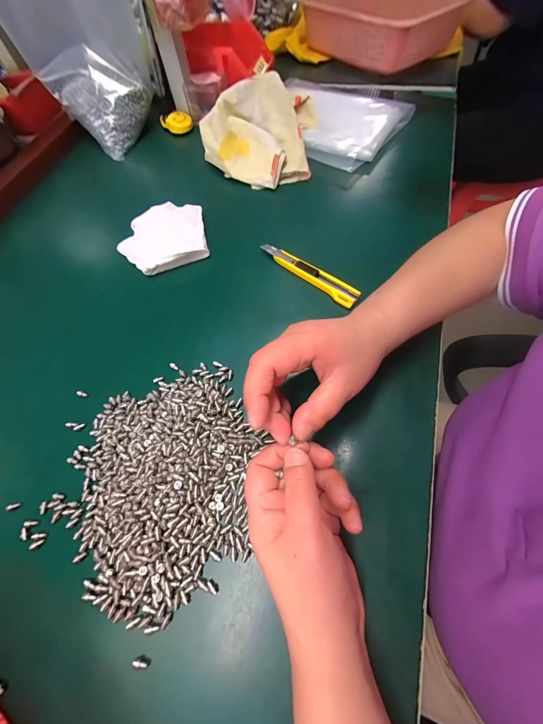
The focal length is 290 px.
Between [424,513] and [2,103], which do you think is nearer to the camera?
[424,513]

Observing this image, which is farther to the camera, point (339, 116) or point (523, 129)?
point (523, 129)

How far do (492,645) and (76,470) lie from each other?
0.332 meters

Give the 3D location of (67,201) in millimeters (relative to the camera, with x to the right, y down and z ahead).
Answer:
(-371, -292, 528)

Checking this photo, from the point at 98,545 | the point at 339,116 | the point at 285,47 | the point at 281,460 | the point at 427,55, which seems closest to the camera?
the point at 281,460

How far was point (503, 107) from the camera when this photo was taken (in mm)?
728

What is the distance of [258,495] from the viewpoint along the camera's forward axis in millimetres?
195

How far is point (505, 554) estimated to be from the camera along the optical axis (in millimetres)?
194

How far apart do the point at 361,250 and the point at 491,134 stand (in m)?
0.709

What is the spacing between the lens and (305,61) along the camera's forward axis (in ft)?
1.973

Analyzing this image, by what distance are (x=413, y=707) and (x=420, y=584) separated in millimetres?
63

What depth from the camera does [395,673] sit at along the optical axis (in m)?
0.185

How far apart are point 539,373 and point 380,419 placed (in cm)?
11.8

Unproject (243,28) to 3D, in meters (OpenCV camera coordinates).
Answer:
(-0.050, -0.600, 0.522)

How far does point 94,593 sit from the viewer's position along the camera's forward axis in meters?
0.215

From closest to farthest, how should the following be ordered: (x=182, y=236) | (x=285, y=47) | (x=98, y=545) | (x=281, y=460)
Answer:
(x=281, y=460), (x=98, y=545), (x=182, y=236), (x=285, y=47)

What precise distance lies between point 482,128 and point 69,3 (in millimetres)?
945

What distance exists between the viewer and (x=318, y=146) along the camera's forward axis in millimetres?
443

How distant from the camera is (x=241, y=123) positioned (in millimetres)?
429

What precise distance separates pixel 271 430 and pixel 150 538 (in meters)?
0.130

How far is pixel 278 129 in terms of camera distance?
41.5 centimetres

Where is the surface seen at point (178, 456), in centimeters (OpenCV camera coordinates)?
(-7.8, 7.9, 24.1)

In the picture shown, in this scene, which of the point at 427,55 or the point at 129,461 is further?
the point at 427,55
